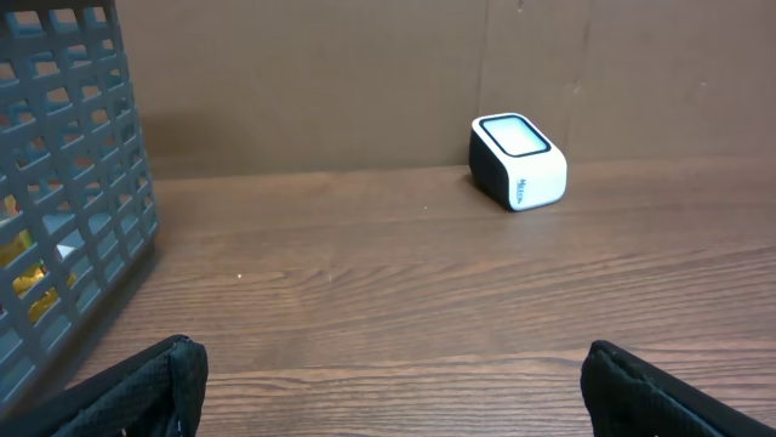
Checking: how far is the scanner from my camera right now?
47.5cm

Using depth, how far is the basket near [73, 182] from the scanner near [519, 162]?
43.1cm

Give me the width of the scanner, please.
12.4cm

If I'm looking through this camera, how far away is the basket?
27.5cm

